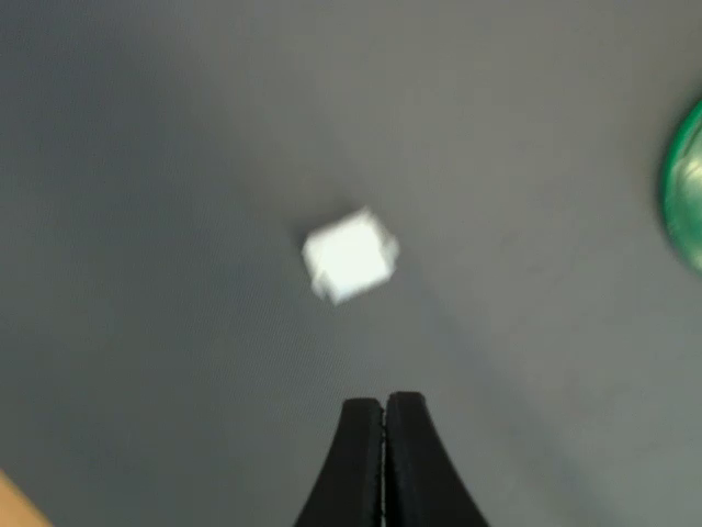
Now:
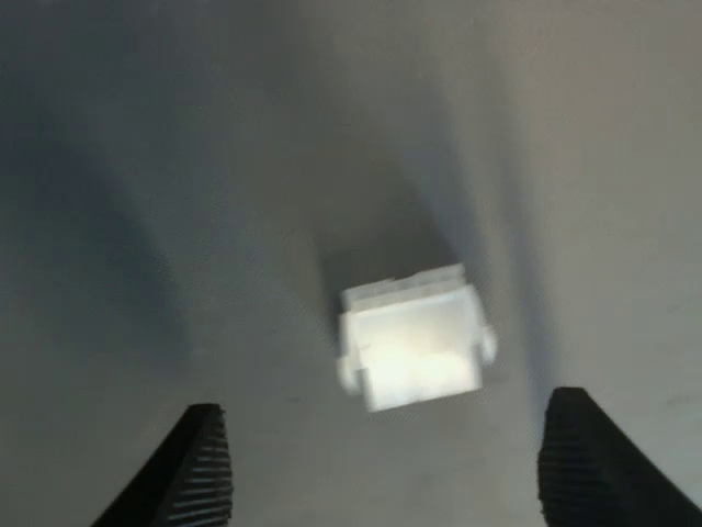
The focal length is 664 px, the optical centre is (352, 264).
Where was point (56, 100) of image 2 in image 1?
[132, 163]
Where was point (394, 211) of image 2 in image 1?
[317, 188]
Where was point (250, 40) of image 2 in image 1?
[220, 113]
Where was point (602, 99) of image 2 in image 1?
[412, 104]
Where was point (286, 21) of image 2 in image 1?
[236, 100]
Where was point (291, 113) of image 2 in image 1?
[249, 146]
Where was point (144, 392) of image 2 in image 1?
[202, 325]
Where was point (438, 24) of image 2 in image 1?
[312, 85]
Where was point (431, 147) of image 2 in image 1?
[327, 149]
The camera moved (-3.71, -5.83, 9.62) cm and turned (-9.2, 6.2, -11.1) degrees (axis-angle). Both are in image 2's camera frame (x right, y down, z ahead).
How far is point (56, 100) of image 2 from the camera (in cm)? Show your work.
Match in image 1: (132, 163)
Lens distortion: small
Corrected for the turn = (132, 163) rotated by (9.2, -6.2, 11.1) degrees = (74, -8)
Parallax in y = -8 - 100 = -108 px
Pixels from centre = -8 - 264 = -272 px
Depth = (focal length · move down - pixels from centre · move ahead) / parallax = (664 · (-5.83) - (-272) · 9.62) / (-108) = (-3871.12 - (-2616.64)) / (-108) = -1254.48 / (-108) = 11.6 cm
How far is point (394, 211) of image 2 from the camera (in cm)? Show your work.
Match in image 1: (317, 188)
Lens distortion: small
Corrected for the turn = (317, 188) rotated by (9.2, -6.2, 11.1) degrees = (269, 63)
Parallax in y = 63 - 211 = -148 px
Pixels from centre = 63 - 264 = -201 px
Depth = (focal length · move down - pixels from centre · move ahead) / parallax = (664 · (-5.83) - (-201) · 9.62) / (-148) = (-3871.12 - (-1933.62)) / (-148) = -1937.5 / (-148) = 13.1 cm
